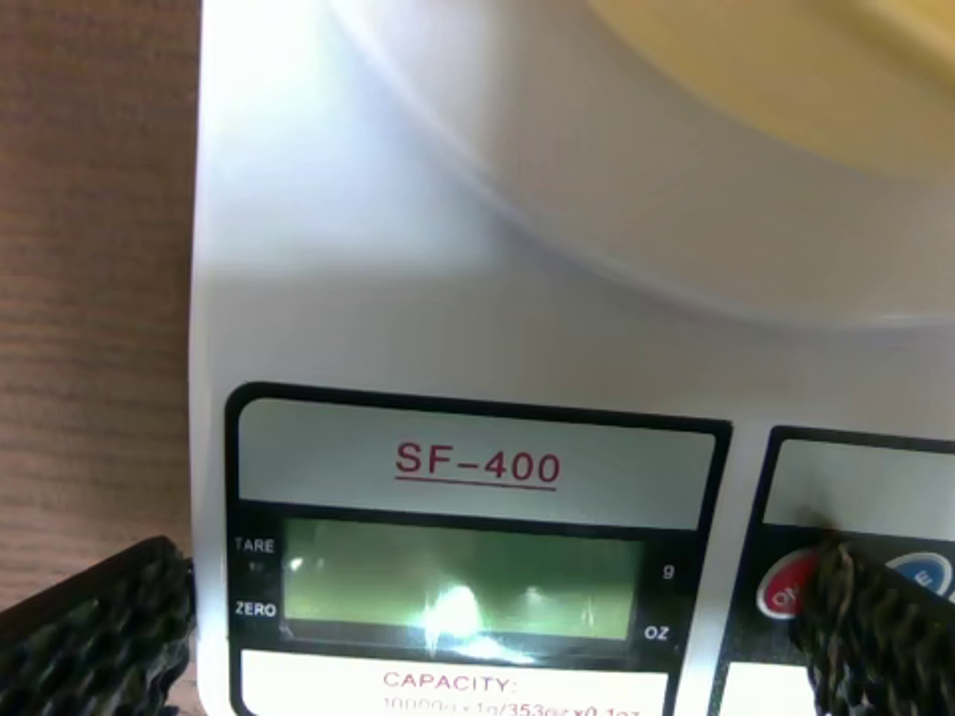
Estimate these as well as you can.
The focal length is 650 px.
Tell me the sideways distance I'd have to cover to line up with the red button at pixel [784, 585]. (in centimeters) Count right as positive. 4.2
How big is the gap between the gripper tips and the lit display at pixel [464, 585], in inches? 0.2
